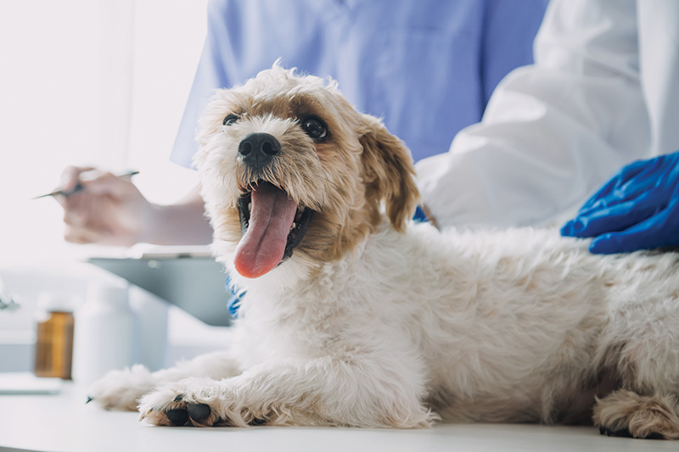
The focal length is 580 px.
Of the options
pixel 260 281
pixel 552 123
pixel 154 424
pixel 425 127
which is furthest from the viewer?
pixel 425 127

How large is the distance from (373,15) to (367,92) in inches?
12.7

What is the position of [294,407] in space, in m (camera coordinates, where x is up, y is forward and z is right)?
(-0.35, 1.10, -0.08)

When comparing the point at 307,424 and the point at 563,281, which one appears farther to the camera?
the point at 563,281

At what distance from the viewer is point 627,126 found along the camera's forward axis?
2115 mm

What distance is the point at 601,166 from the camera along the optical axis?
2062 mm

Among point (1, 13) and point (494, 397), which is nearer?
point (494, 397)

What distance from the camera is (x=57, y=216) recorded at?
2777 mm

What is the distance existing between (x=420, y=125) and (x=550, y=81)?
0.59 meters

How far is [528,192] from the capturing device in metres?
2.03

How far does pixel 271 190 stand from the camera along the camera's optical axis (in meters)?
1.28

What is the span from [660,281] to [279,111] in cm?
100

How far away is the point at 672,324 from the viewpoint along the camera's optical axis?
1334mm

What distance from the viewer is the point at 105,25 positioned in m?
2.96

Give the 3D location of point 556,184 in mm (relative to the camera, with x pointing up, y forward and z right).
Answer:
(144, 2010, 752)

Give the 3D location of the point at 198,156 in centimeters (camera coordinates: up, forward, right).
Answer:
(17, 142, -35)

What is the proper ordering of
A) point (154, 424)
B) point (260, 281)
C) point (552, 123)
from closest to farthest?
point (154, 424)
point (260, 281)
point (552, 123)

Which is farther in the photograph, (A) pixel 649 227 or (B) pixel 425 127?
(B) pixel 425 127

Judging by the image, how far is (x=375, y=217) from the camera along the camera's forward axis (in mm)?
1489

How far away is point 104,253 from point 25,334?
1.84ft

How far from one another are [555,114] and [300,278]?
1243 mm

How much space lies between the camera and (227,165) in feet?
4.07

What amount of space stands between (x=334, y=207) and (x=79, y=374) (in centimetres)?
134
